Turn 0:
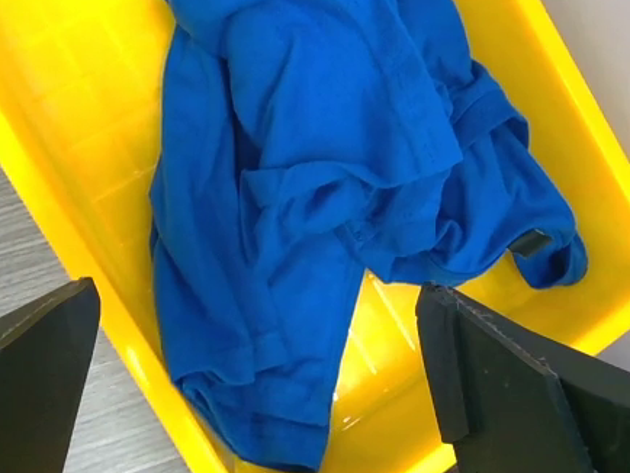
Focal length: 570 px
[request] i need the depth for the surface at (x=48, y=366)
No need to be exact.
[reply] approx. 4 inches
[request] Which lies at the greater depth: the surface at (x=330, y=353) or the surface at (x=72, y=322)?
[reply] the surface at (x=330, y=353)
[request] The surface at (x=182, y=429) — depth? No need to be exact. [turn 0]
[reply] approx. 9 inches
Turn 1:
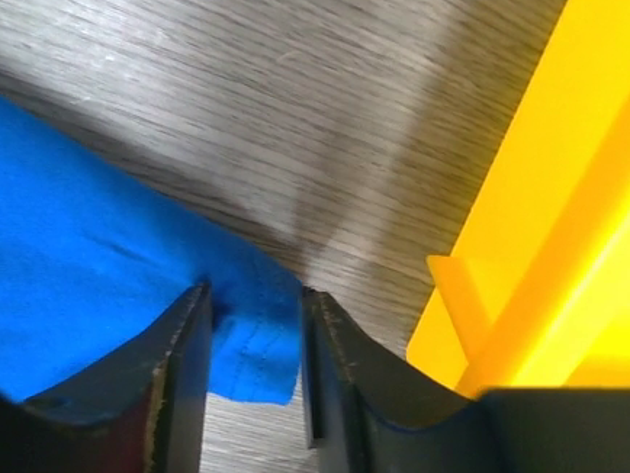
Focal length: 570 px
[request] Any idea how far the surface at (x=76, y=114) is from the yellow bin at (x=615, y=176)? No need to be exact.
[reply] approx. 4 inches
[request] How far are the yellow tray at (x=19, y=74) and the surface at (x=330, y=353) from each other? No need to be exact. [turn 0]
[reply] approx. 8 inches
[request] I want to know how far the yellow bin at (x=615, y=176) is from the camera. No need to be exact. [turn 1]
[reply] approx. 3 inches
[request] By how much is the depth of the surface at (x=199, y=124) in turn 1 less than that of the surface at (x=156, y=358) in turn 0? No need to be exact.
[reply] 3 inches
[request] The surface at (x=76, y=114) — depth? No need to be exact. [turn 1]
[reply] approx. 5 inches
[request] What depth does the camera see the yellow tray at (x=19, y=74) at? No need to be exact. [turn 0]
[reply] approx. 10 inches
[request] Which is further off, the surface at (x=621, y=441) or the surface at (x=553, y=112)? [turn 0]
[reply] the surface at (x=553, y=112)
